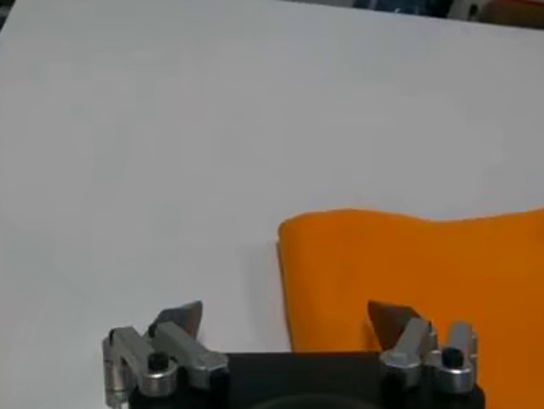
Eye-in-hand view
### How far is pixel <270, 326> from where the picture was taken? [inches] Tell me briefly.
From the viewpoint of this photo, pixel <270, 326> is 10.1 inches away.

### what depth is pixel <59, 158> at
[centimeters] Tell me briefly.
The range from the camera to pixel <59, 158> is 31.4 centimeters.

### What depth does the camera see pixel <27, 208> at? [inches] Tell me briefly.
Pixel <27, 208> appears at a camera distance of 11.1 inches.

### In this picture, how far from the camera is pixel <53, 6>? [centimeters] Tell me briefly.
The camera is separated from pixel <53, 6> by 44.6 centimeters.

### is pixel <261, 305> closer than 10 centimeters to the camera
no

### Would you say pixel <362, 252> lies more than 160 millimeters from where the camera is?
yes

